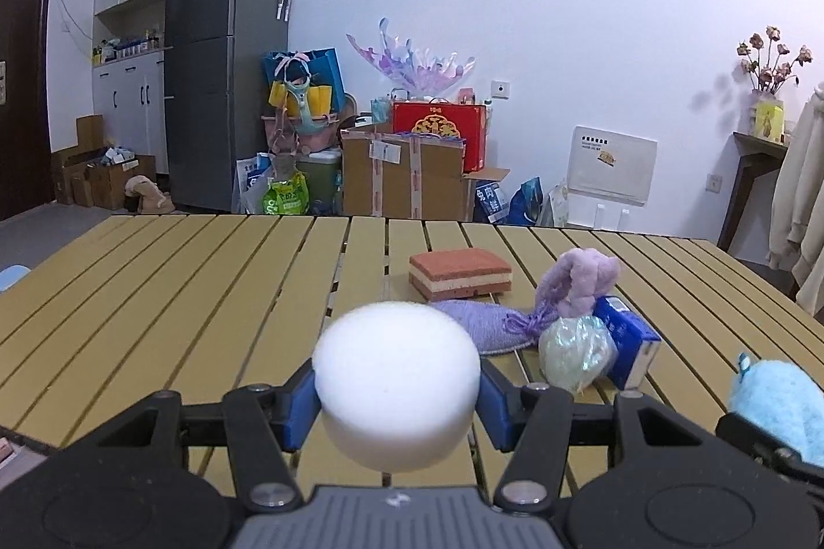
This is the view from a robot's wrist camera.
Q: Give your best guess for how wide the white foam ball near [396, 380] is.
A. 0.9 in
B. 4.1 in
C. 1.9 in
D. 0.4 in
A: C.
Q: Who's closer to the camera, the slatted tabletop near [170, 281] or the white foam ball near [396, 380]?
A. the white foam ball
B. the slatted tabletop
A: A.
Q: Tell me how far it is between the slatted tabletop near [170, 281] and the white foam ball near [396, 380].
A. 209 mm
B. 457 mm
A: B.
